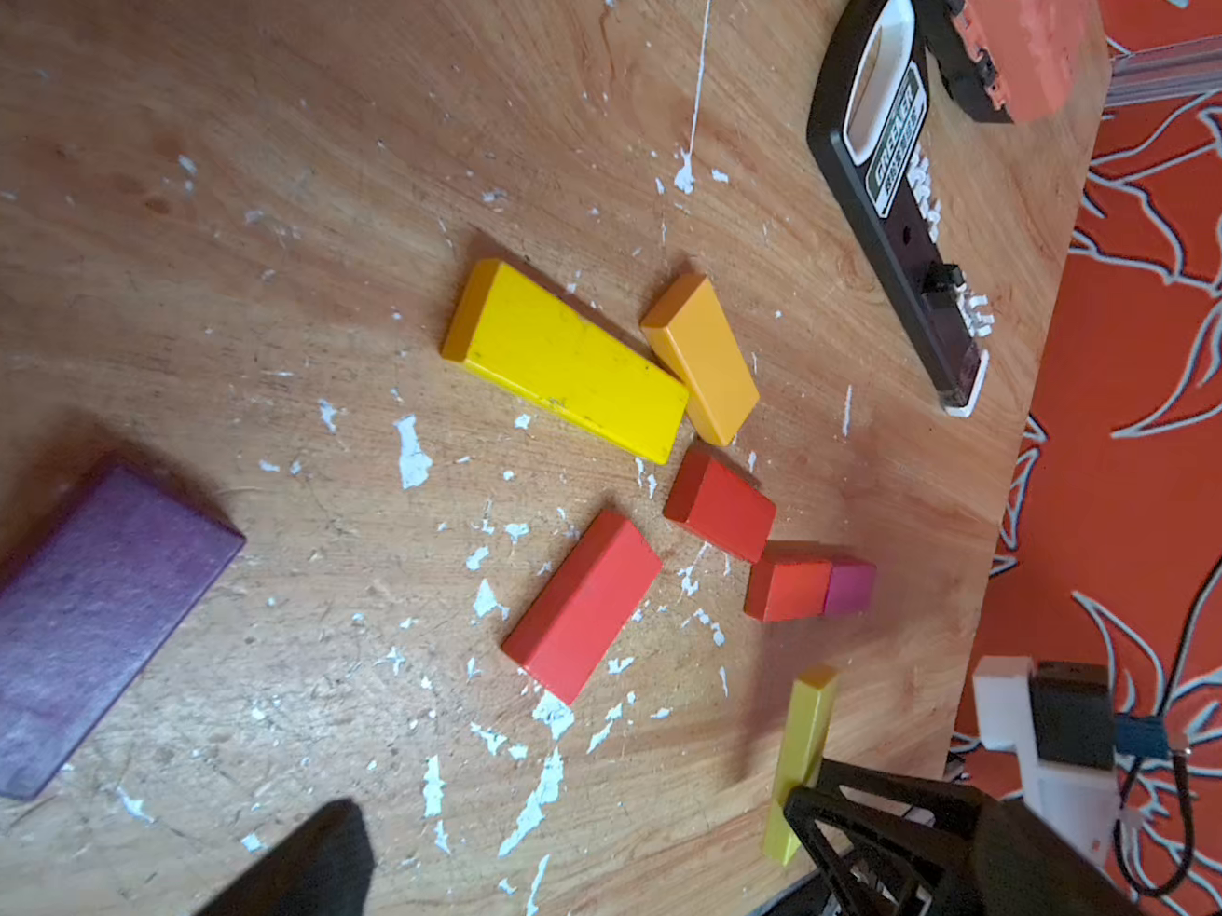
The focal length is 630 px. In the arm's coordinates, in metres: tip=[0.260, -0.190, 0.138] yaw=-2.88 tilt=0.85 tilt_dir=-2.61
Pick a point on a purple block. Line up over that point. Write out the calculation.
Purple block: at (17, 690)
Spot straight below the gripper: (347, 590)
Gap right in the image ≈ -0.064 m
Gap up in the image ≈ 0.006 m (as if seen from straight overhead; perspective puts the point's pixel below the landing spot)
Image right, in the arm's axes = (cos(yaw), sin(yaw)) = (cos(-2.88), sin(-2.88)) = (-0.966, -0.259)
Image up, in the arm's axes = (-sin(yaw), cos(yaw)) = (0.259, -0.966)
Move = gap right × image right + gap up × image up = -0.064 × (-0.966, -0.259) + 0.006 × (0.259, -0.966) = (0.063, 0.011) m
Goal = tip + move = (0.260, -0.190) + (0.063, 0.011) = (0.323, -0.179) m
Distance to move = √(0.063² + 0.011²) = 0.064 m
Lined up before the move (within 0.02 m)? 0.064 ≥ 0.02, so no
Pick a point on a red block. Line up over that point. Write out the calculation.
Red block: at (563, 635)
Spot straight below the gripper: (347, 590)
Gap right in the image ≈ 0.062 m
Gap up in the image ≈ -0.033 m
Image right, in the arm's axes = (cos(yaw), sin(yaw)) = (cos(-2.88), sin(-2.88)) = (-0.966, -0.259)
Image up, in the arm's axes = (-sin(yaw), cos(yaw)) = (0.259, -0.966)
Move = gap right × image right + gap up × image up = 0.062 × (-0.966, -0.259) + (-0.033) × (0.259, -0.966) = (-0.068, 0.016) m
Goal = tip + move = (0.260, -0.190) + (-0.068, 0.016) = (0.192, -0.174) m
Distance to move = √((-0.068)² + 0.016²) = 0.070 m
Lined up before the move (within 0.02 m)? 0.070 ≥ 0.02, so no
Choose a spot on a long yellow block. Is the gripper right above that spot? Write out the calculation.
Long yellow block: at (520, 340)
Spot straight below the gripper: (347, 590)
Gap right in the image ≈ 0.050 m
Gap up in the image ≈ 0.061 m
Image right, in the arm's axes = (cos(yaw), sin(yaw)) = (cos(-2.88), sin(-2.88)) = (-0.966, -0.259)
Image up, in the arm's axes = (-sin(yaw), cos(yaw)) = (0.259, -0.966)
Move = gap right × image right + gap up × image up = 0.050 × (-0.966, -0.259) + 0.061 × (0.259, -0.966) = (-0.033, -0.072) m
Goal = tip + move = (0.260, -0.190) + (-0.033, -0.072) = (0.227, -0.262) m
Distance to move = √((-0.033)² + (-0.072)²) = 0.079 m
Lined up (within 0.02 m)? 0.079 ≥ 0.02, so no
